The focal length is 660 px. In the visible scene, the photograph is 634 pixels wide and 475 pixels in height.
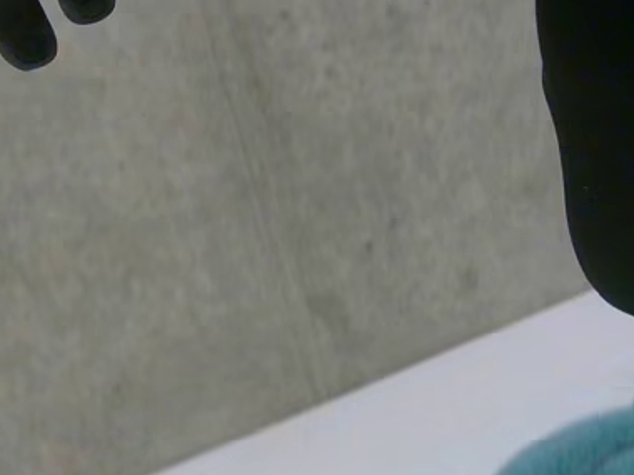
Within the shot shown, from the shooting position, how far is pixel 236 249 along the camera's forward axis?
27.53 inches

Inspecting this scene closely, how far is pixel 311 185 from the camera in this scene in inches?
28.38

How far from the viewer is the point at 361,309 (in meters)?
0.76

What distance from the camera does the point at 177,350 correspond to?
0.69 meters

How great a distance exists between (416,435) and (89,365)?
1.093 feet

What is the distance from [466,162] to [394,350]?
238 mm

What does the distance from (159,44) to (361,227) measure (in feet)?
0.97

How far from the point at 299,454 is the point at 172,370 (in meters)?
0.16

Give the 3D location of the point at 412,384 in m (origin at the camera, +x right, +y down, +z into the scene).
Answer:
(0.106, 0.163, 0.745)

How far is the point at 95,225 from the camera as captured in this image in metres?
0.65

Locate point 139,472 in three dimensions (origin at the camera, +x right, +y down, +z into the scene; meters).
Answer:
(-0.186, 0.245, 0.684)

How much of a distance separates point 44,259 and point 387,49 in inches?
17.06

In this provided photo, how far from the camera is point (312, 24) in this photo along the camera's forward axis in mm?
704

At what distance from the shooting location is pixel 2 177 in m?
0.61

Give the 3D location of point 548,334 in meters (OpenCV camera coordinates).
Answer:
(0.266, 0.111, 0.778)

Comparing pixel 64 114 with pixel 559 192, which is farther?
pixel 559 192

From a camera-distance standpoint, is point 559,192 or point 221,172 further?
point 559,192

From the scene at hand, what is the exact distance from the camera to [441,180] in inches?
30.53

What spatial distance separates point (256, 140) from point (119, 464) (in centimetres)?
36.7

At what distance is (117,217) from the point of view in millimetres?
654
